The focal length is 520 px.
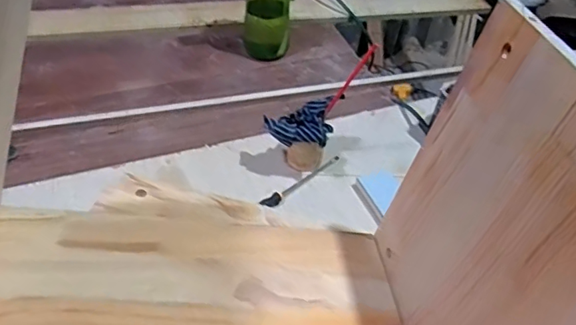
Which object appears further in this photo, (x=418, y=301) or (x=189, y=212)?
(x=189, y=212)

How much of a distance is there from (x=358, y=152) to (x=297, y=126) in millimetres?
167

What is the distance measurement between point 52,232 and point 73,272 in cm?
5.9

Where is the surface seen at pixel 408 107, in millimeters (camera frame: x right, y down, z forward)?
(242, -110, 1042)

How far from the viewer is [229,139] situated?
0.973m

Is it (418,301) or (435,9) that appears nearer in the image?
(418,301)

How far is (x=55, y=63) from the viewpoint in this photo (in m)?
1.054

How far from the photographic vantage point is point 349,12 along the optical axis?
122.3cm

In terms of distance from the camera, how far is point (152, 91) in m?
1.030

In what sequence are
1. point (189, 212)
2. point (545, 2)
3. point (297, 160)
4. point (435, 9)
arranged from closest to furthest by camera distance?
point (189, 212)
point (297, 160)
point (435, 9)
point (545, 2)

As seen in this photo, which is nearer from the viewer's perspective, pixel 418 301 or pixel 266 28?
pixel 418 301

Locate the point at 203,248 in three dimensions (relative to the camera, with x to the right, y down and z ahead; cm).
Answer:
(-10.1, 10.2, 61.8)

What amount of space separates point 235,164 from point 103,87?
0.333 metres

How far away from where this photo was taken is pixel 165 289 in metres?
0.564

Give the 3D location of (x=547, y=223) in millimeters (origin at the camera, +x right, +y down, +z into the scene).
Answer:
(203, 48, 407)

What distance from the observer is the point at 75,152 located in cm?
90.8

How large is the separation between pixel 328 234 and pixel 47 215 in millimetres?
343

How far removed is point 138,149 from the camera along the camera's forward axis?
93.1cm

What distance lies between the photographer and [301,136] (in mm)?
826

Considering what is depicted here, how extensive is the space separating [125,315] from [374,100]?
68.0 centimetres

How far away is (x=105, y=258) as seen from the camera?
1.894 ft

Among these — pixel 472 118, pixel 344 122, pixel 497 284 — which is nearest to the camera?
pixel 497 284
